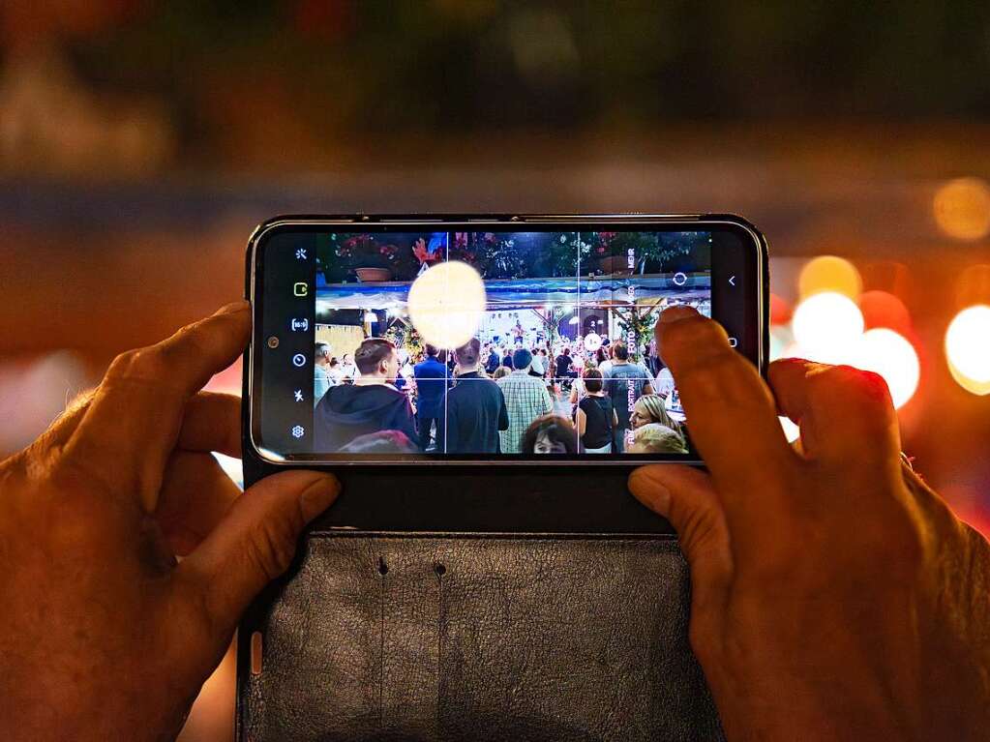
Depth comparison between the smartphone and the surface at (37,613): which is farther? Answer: smartphone
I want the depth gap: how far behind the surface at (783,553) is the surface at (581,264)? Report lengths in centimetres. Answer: 5.3
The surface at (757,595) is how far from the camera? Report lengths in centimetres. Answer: 23.2
